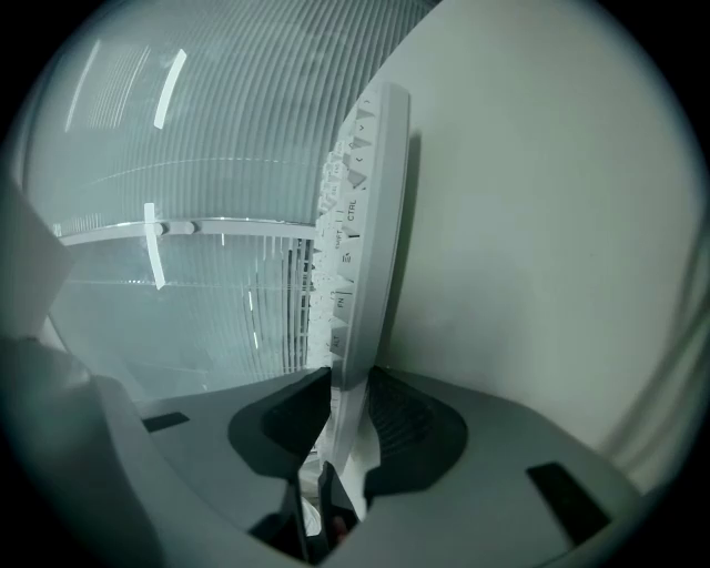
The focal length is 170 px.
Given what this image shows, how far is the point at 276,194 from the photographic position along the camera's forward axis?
0.32 metres

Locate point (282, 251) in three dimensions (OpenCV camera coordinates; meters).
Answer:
(-0.174, -0.074, 0.376)

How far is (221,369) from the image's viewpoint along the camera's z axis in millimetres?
442

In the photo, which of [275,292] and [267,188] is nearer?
[267,188]

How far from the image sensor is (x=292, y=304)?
439 mm

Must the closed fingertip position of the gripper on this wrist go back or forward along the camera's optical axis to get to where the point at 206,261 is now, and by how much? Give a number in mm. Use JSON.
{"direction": "forward", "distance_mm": 215}

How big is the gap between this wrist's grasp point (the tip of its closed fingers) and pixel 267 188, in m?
0.37

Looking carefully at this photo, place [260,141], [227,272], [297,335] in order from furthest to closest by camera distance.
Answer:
[297,335] → [227,272] → [260,141]

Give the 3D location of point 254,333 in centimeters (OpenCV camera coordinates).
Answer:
(-29.4, 14.9, 43.5)

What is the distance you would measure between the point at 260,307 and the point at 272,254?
15.2cm

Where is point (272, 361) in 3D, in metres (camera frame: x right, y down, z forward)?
(-0.275, 0.260, 0.491)

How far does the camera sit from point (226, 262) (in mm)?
341

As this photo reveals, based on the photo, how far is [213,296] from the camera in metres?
0.36

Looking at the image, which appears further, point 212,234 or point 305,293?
point 305,293

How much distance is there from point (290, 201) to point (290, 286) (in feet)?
0.69

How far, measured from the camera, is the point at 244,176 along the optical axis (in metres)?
0.28

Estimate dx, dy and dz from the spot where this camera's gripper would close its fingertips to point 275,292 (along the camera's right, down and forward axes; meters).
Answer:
(-0.200, -0.027, 0.304)

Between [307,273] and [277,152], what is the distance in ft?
0.95

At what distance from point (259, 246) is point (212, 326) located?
27.9cm

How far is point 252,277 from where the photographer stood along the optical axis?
0.38 metres

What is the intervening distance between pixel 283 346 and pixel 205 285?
28.5 cm

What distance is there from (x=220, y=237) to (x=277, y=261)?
147mm

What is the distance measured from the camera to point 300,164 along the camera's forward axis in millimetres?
309

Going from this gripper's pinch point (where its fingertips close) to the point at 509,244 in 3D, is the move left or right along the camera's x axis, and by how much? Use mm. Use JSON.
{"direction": "right", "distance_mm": 57}

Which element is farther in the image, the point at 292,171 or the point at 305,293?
the point at 305,293

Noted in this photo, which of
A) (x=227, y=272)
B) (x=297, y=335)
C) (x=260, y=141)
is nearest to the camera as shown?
(x=260, y=141)

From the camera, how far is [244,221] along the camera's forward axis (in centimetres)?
31.2
